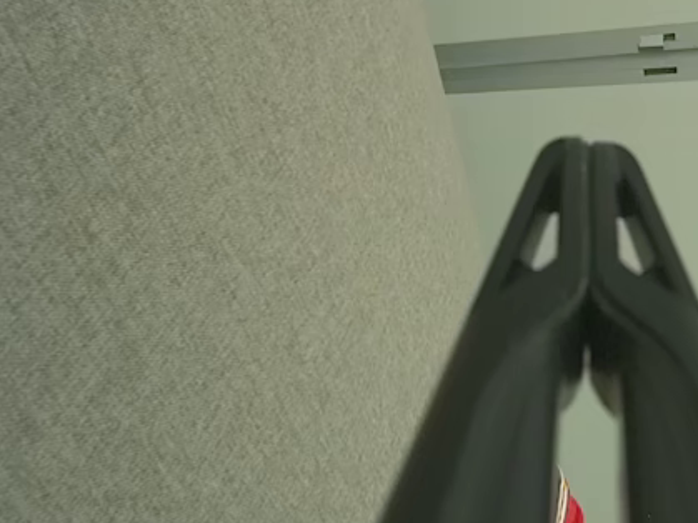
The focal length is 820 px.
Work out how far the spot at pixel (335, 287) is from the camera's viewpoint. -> 31.4 cm, roughly.
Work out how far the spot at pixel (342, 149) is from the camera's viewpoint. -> 31.8 cm, roughly.
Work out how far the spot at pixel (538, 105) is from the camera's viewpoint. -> 83.5 cm, roughly.
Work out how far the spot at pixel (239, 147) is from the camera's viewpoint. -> 25.8 cm, roughly.
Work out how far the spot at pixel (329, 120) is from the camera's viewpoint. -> 30.8 cm, roughly.
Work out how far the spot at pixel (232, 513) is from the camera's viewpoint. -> 26.2 cm, roughly.
